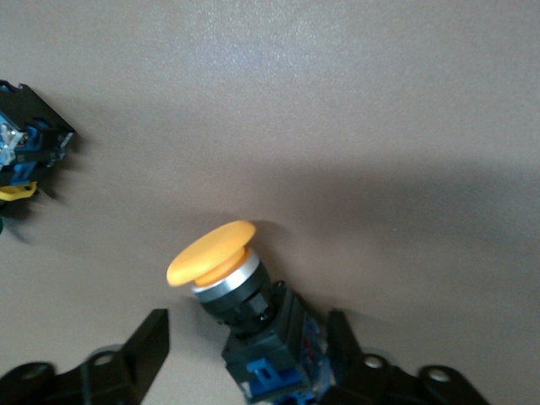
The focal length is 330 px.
<question>From this vantage point, how far off is the yellow button at column 218, row 253?
A. 4.6 inches B. 14.9 inches C. 8.2 inches</question>
<answer>A</answer>
<question>Along whichever side is longest, how long is the yellow button at column 218, row 253?
A. 0.7 inches B. 1.5 inches C. 0.4 inches D. 0.2 inches</question>
<answer>B</answer>
